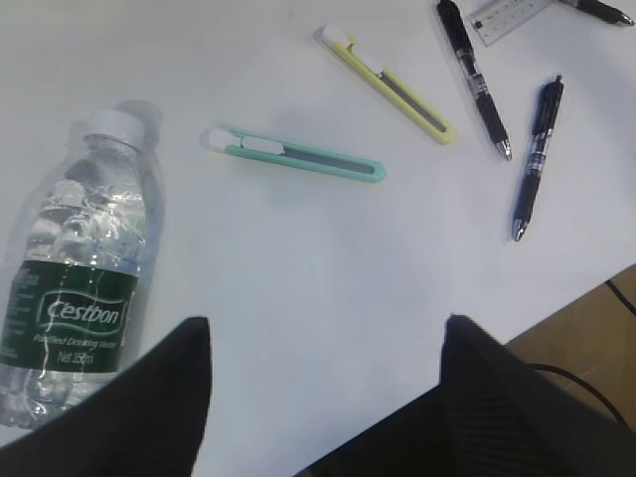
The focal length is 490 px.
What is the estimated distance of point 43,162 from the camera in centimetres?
31.8

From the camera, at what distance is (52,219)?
26.6 centimetres

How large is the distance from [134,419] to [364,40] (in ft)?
1.17

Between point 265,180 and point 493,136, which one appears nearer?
point 265,180

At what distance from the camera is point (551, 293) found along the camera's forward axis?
1.222ft

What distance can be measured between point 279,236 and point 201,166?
72 millimetres

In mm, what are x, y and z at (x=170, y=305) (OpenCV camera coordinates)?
(-96, 54, 317)

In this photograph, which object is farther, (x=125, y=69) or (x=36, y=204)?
(x=125, y=69)

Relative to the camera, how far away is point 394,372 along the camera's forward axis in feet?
1.11

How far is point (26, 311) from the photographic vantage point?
0.25 m

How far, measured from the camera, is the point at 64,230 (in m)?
0.26

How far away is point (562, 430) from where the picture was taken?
7.2 centimetres

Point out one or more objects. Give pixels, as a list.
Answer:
- water bottle (79, 287)

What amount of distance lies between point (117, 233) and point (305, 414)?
165 millimetres

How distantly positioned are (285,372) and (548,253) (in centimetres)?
21.9

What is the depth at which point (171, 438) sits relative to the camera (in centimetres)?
9.2

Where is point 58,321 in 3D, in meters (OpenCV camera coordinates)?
(-0.132, 0.050, 0.250)

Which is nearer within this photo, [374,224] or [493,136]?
[374,224]
